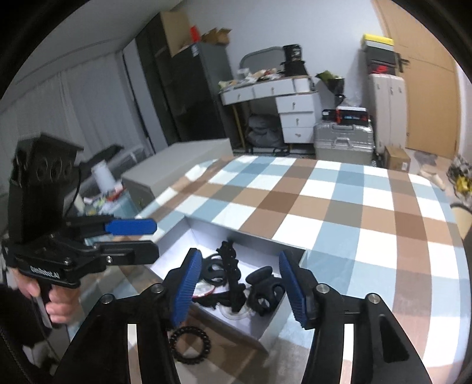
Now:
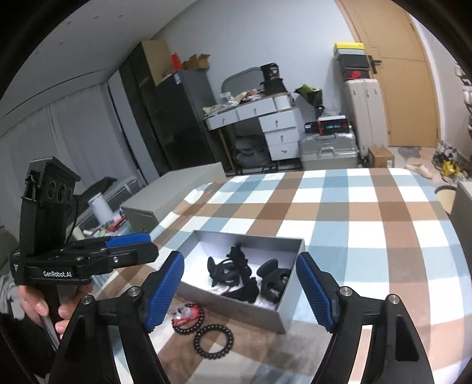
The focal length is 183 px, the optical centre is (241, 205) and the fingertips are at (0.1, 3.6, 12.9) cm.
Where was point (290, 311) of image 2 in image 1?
[277, 328]
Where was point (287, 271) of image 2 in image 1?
[281, 281]
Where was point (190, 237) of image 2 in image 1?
[180, 221]
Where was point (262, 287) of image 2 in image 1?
[250, 296]
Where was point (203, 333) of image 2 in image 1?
[179, 334]
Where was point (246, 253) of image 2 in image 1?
[238, 252]
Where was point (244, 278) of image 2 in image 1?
[231, 282]
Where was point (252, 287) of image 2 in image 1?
[238, 294]
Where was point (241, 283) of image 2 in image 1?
[227, 286]
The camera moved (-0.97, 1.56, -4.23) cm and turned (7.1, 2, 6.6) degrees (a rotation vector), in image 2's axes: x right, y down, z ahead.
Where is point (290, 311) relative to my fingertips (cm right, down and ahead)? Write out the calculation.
Match in image 1: (277, 328)
Lens distortion: too large to triangulate
Estimated depth ≈ 16.5 cm
Right of the camera ≈ 5.2 cm
Down from the camera ≈ 11.3 cm
From the fingertips = (right, down, depth) − fingertips = (5.2, 11.3, 16.5) − (0.1, 3.6, 12.9) = (5.1, 7.7, 3.6) cm
Would closing now pinch that exact spot? no
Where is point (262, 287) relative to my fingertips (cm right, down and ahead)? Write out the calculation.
Match in image 1: (250, 296)
Lens distortion: small
With the camera's turn undone = (250, 296) rotated by (-7.1, -2, -6.6) degrees = (257, 325)
Shift in y = 325 − 287 = 38 px
Pixels from centre = 325 − 205 = 120 px
Depth = (focal length × move down − pixels from centre × move ahead) / shift = (183 × 1.56 − 120 × (-4.23)) / 38 = (285.48 − (-507.6)) / 38 = 793.08 / 38 = 20.9 cm
Right of the camera ≈ 2.7 cm
Down from the camera ≈ 10.1 cm
From the fingertips = (right, down, depth) − fingertips = (2.7, 10.1, 20.9) − (0.1, 3.6, 12.9) = (2.6, 6.5, 8.0) cm
Would closing now pinch that exact spot? no
